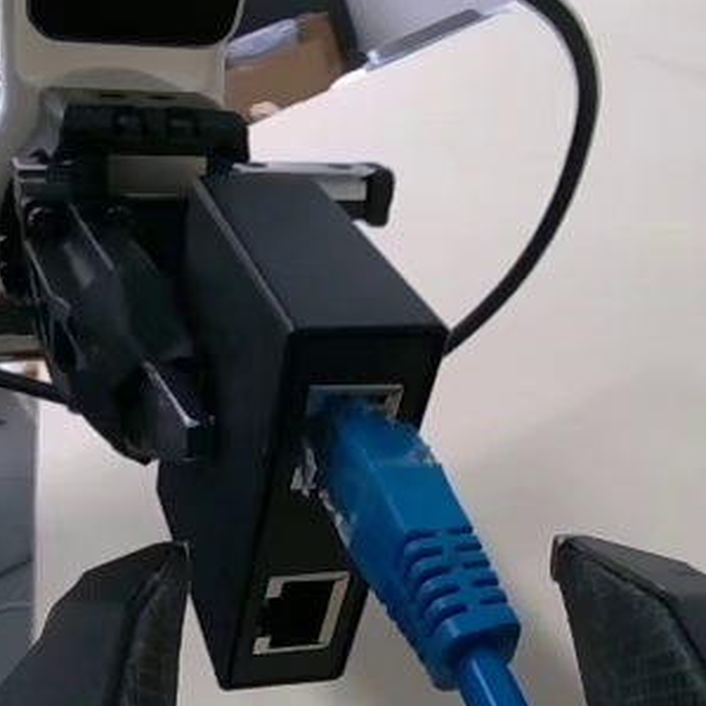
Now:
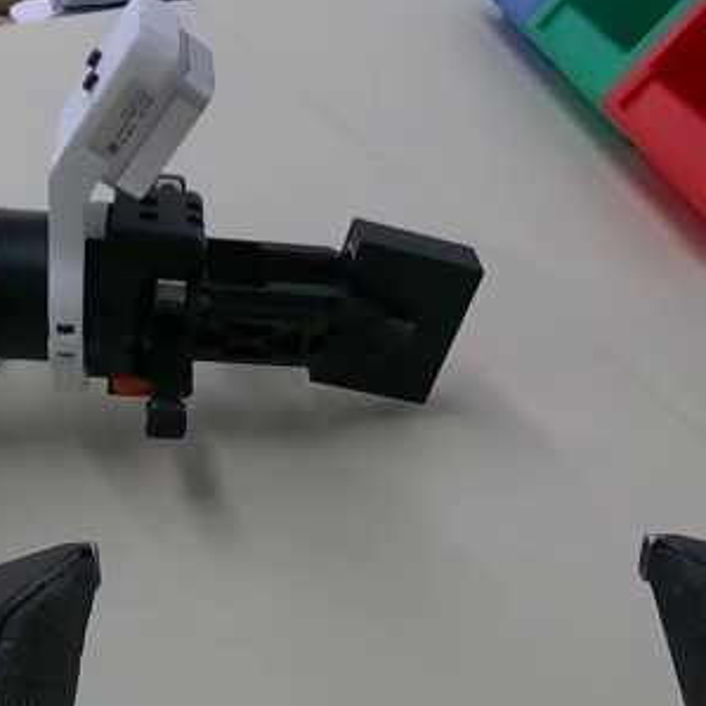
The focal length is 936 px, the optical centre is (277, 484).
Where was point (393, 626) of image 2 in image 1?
out of view
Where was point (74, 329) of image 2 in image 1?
moved
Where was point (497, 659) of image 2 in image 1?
out of view
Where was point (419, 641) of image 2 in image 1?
out of view
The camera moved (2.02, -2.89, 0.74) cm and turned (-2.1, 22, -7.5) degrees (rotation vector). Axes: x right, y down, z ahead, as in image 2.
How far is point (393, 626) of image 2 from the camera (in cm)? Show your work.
Same point in image 1: out of view, so can't triangulate
Estimated depth ≈ 27.0 cm
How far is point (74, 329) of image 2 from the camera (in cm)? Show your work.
Same point in image 1: it moved, so can't triangulate
Estimated depth ≈ 27.8 cm
